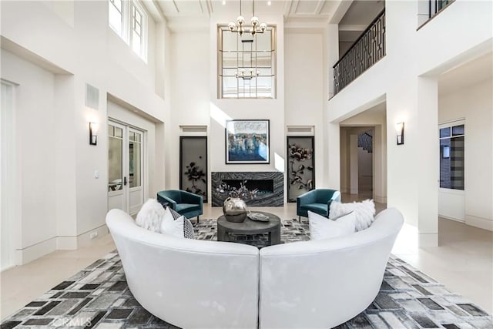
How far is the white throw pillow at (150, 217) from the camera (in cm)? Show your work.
Edges: (154, 198), (146, 229)
Actual size ≈ 31.7 cm
Size in pixels = √((154 - 146)² + (229 - 198)²) = 32 px
Focal length ≈ 230 px
Distance = focal length · actual size / size in pixels = 230 · 31.7 / 32 = 227.8 cm
